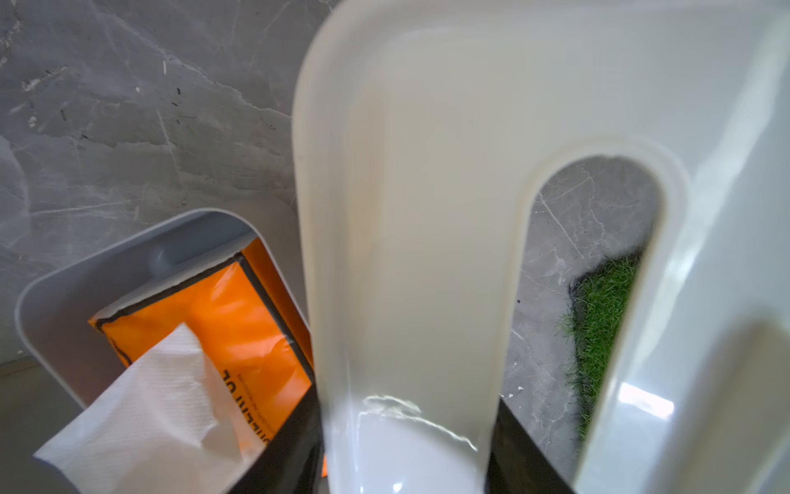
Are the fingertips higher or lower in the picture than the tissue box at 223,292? lower
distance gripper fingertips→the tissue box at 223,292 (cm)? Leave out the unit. 10.6
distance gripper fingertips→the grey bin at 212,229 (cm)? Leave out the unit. 19.5
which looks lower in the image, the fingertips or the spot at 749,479 the spot at 749,479
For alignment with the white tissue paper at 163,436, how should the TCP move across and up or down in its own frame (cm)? left 10.9 / down 4.7
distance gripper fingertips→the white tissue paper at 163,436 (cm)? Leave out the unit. 12.0
